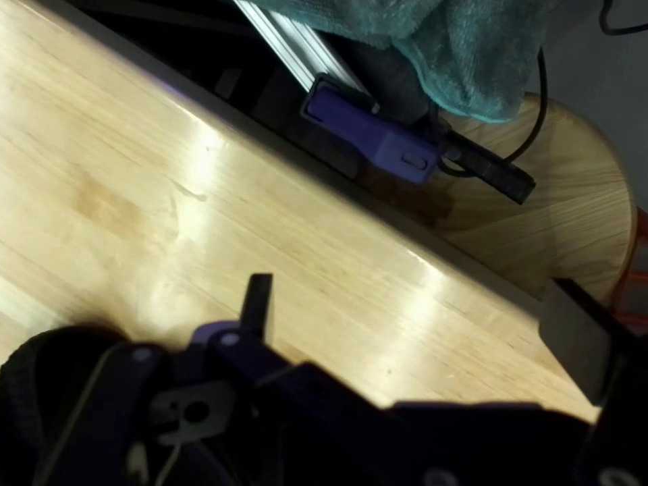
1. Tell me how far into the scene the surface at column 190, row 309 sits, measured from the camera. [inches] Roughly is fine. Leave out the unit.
13
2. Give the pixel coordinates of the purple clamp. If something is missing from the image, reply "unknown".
column 374, row 134
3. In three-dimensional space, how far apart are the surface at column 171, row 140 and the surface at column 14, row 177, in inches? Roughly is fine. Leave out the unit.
4
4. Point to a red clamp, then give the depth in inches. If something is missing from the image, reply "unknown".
unknown
